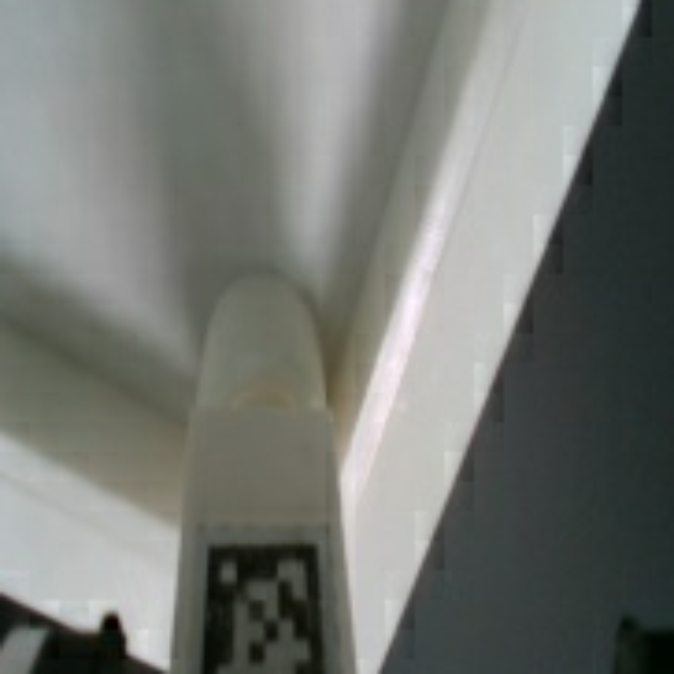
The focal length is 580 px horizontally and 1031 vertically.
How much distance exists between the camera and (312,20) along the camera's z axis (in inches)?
5.68

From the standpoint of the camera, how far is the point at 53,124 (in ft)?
0.492

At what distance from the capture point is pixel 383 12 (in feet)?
0.473

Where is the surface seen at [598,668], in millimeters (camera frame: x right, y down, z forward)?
(106, 76, 239)

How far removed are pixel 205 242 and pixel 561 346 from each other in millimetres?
112

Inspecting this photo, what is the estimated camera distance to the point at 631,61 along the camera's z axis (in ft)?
0.517

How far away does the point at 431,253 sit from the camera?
142 mm

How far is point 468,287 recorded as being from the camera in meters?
0.145

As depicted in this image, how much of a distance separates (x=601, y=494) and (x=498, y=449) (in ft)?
0.134

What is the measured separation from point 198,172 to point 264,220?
0.019 meters

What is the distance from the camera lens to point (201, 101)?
15.0 centimetres

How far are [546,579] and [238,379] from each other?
13.6 centimetres

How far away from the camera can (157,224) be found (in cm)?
15.9

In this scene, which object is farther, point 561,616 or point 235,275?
point 561,616

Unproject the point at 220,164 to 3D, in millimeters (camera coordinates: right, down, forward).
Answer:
(-31, -26, 155)

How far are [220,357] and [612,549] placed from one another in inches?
6.06

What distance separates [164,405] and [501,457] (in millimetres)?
112

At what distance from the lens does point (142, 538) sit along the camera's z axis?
0.532ft

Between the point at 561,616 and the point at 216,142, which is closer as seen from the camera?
the point at 216,142

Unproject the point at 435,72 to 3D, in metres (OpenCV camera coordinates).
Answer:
(0.024, -0.036, 0.143)
